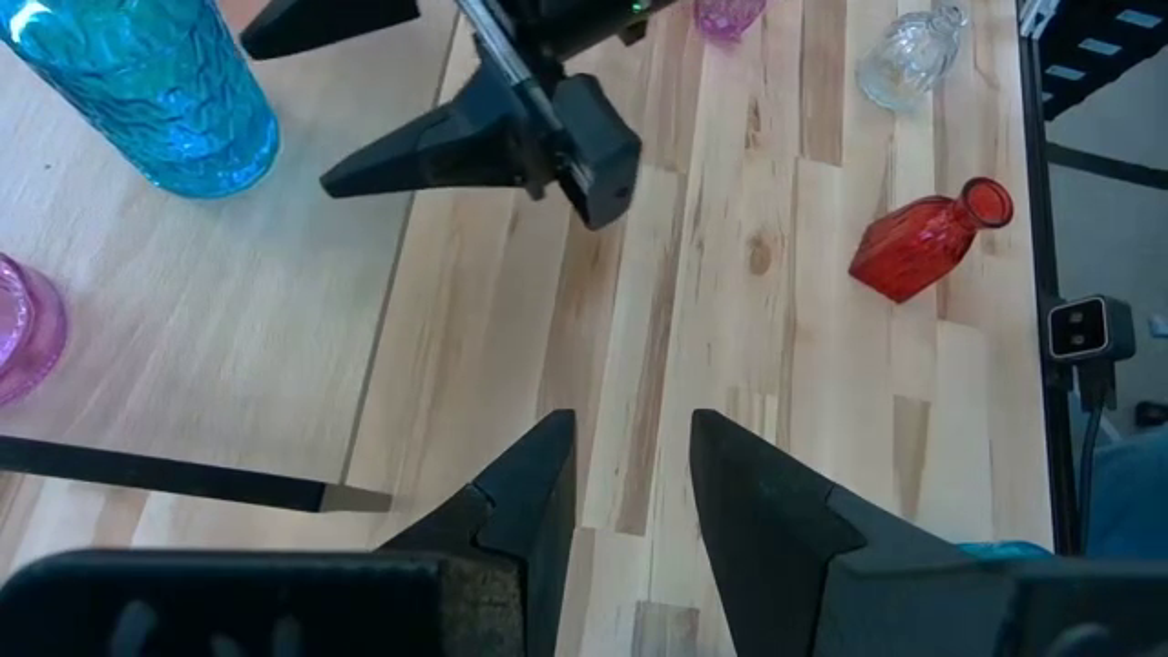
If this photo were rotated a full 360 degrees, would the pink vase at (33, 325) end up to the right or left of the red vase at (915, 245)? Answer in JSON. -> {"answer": "left"}
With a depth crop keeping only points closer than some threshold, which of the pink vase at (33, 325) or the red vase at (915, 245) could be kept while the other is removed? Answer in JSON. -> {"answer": "the pink vase"}
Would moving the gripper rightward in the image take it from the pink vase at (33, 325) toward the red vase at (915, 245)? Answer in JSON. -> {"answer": "yes"}
